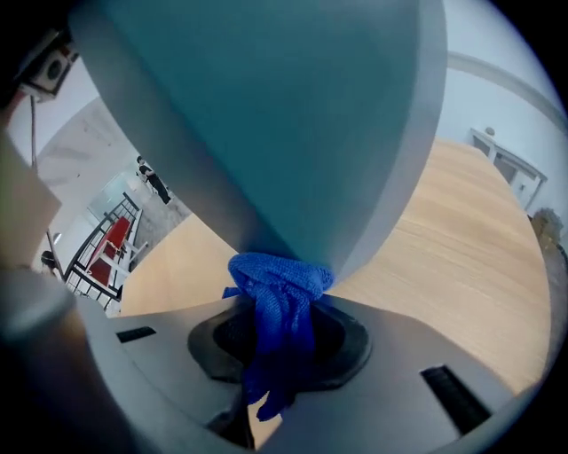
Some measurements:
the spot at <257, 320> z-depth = 3.0 in.
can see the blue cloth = Yes.
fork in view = No.
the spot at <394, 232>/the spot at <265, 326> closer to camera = The spot at <265, 326>.
